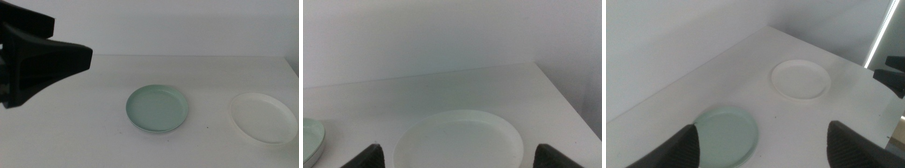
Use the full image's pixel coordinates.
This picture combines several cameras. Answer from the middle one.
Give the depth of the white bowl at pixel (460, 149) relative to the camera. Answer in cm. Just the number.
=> 37.1
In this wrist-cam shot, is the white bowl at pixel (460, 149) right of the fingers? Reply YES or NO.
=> YES
